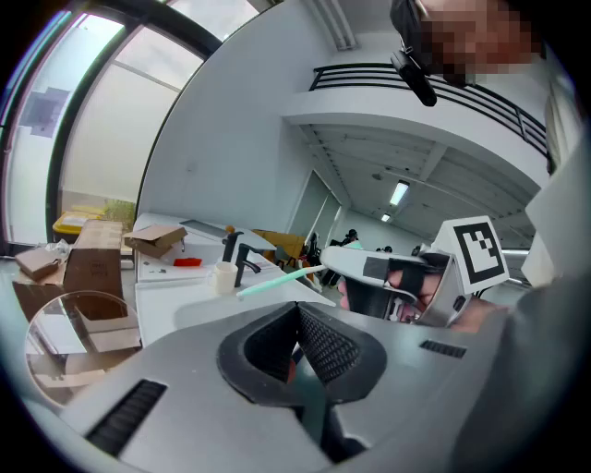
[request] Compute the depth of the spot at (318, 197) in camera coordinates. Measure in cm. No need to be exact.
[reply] About 359 centimeters
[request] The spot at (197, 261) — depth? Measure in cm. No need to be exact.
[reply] About 54 centimeters
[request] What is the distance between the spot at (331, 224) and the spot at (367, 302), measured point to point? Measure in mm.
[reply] About 5262 millimeters
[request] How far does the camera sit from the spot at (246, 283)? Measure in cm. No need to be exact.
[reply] About 59 centimeters
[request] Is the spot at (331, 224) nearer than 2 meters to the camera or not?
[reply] No
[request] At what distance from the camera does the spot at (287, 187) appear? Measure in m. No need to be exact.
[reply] About 2.34 meters
